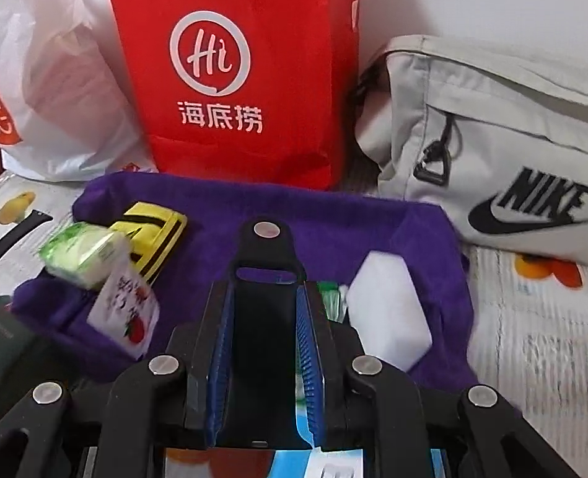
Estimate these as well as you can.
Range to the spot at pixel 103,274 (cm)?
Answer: Estimated at 25.9 cm.
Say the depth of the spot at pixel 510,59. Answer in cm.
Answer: Close to 26.3 cm.
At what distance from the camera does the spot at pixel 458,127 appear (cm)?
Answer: The camera is 29.4 cm from the spot at pixel 458,127.
